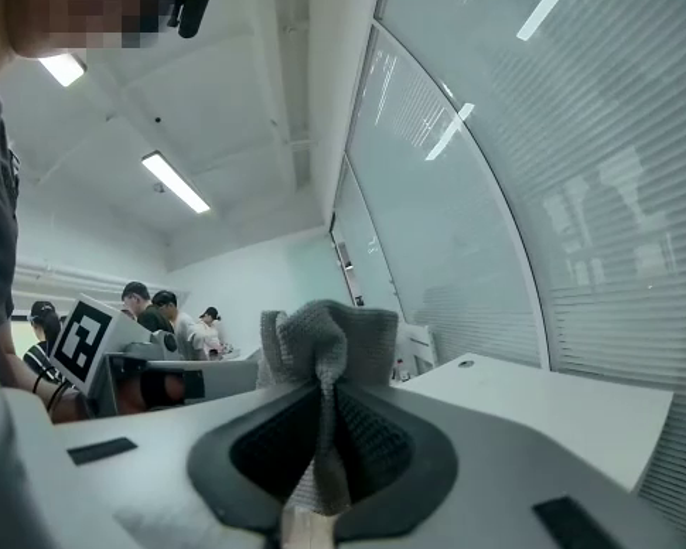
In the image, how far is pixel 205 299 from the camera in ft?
9.85

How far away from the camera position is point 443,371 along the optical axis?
2.575 feet

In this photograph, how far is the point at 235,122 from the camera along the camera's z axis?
1.94 metres

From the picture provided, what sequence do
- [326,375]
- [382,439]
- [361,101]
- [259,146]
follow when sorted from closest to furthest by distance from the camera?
1. [382,439]
2. [326,375]
3. [361,101]
4. [259,146]

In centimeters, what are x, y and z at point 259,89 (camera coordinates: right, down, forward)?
(-84.2, -189.8, 169.2)

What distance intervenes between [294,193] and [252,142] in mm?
1154

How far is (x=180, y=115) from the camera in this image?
1.54 metres

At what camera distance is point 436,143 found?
0.72 m

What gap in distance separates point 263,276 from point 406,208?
258.7 centimetres

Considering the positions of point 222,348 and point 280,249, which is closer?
point 222,348

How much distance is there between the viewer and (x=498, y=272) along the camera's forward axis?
641 millimetres

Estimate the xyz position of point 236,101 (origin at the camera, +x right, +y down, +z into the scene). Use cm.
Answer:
(-108.9, -180.3, 170.7)

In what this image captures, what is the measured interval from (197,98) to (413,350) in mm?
2941

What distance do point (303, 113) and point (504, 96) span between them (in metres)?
2.50

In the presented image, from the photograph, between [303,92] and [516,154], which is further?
[303,92]

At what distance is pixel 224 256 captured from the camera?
311.9 centimetres

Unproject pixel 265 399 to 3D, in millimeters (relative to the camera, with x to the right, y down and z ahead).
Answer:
(-32, 53, 80)

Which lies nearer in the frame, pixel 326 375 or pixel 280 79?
pixel 326 375

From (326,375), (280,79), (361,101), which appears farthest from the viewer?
(280,79)

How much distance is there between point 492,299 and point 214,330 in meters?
3.07

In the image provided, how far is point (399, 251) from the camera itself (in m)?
1.32

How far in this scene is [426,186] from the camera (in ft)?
2.88

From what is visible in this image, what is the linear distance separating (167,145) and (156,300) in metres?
1.73
